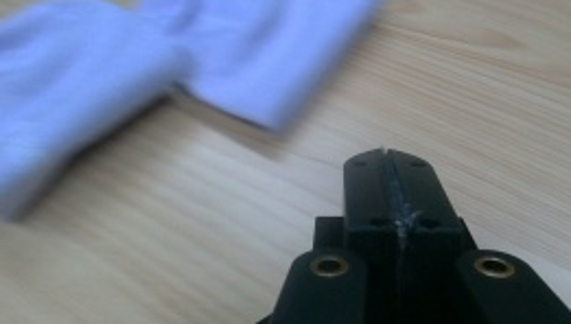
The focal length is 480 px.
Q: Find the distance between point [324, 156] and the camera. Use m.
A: 0.183 m
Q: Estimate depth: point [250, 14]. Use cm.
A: 20.7 cm
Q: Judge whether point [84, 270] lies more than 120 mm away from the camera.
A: yes
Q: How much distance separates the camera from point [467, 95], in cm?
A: 19.3 cm
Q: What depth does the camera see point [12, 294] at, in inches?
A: 6.5 in
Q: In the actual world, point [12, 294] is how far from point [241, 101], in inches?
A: 4.0 in
